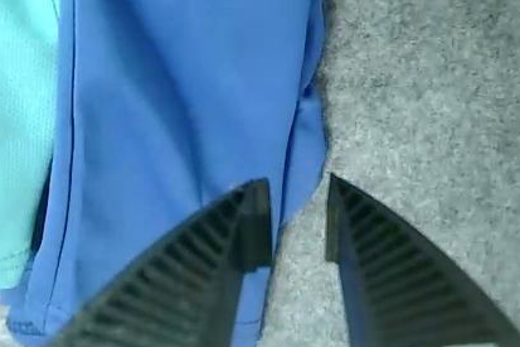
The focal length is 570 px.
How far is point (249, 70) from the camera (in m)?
0.196
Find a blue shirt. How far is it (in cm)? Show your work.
Pixel: (192, 32)
Edges: (59, 67), (313, 75)
Size in the image = sqrt((313 - 59)**2 + (75 - 67)**2) = 254 px
Actual size ~ 8.8 cm
Distance from the camera = focal length * actual size / size in the image = 570 * 8.8 / 254 = 19.7 cm
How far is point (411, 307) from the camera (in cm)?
8.8
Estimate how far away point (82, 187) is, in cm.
19.2
